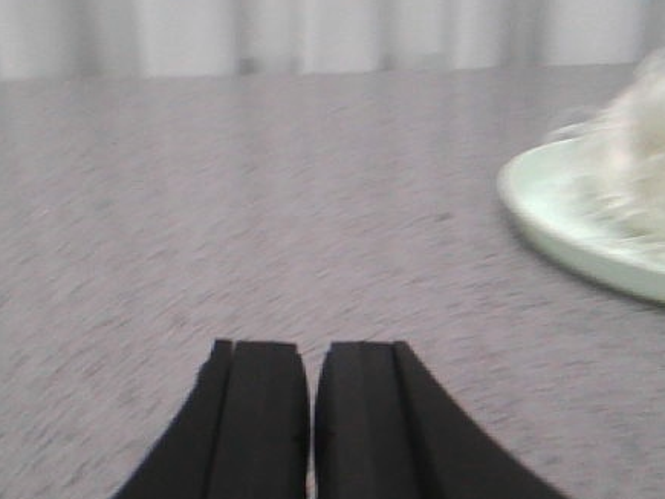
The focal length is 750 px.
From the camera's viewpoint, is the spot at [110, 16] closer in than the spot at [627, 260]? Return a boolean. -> false
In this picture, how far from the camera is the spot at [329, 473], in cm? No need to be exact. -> approx. 9 cm
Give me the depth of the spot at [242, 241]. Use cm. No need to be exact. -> approx. 36 cm
